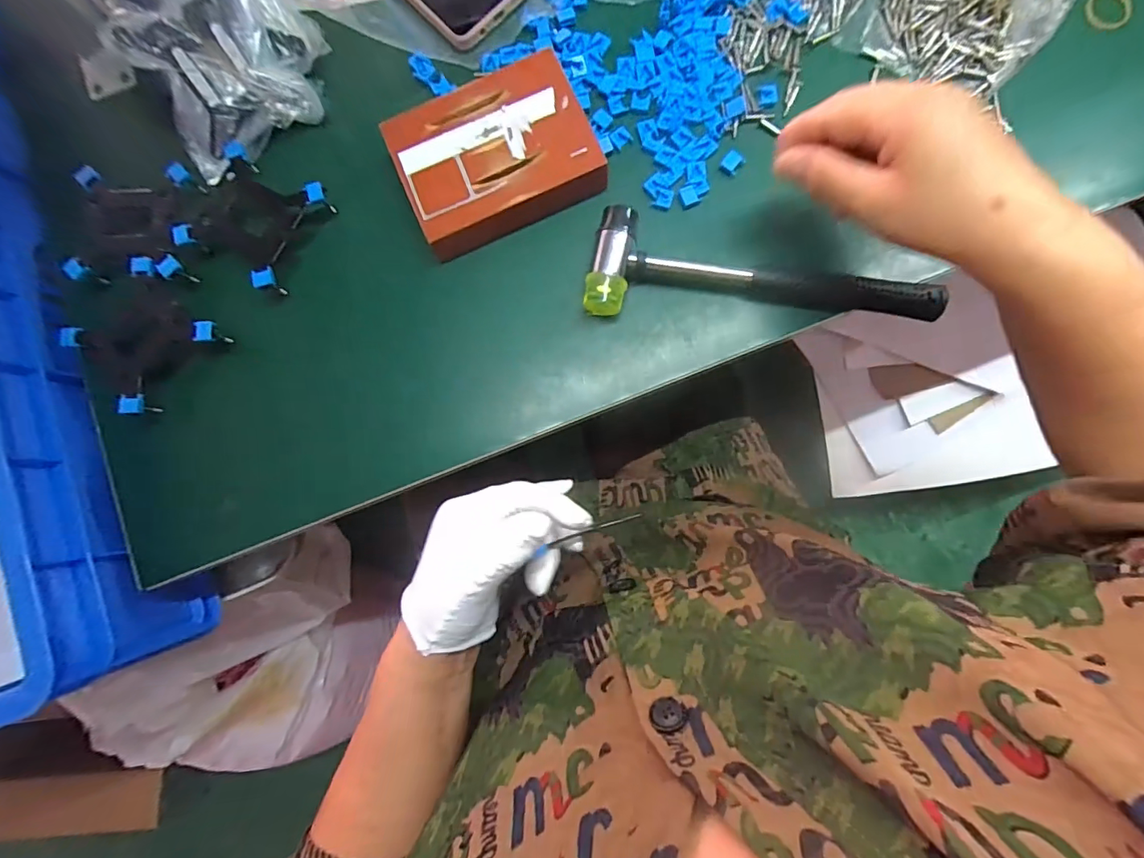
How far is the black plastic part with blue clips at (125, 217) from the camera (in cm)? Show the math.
Endpoints: (66, 276), (196, 277)
True span ≈ 9.9 cm
Apparent span = √((196 - 66)² + (277 - 276)²) = 130 px
Focal length ≈ 490 px
Distance from the camera = focal length · true span / apparent span = 490 · 9.9 / 130 = 37.3 cm
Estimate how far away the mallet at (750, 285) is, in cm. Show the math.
Endpoints: (595, 234), (938, 319)
True span ≈ 24.5 cm
Apparent span = √((938 - 595)² + (319 - 234)²) = 353 px
Distance from the camera = focal length · true span / apparent span = 490 · 24.5 / 353 = 34.0 cm
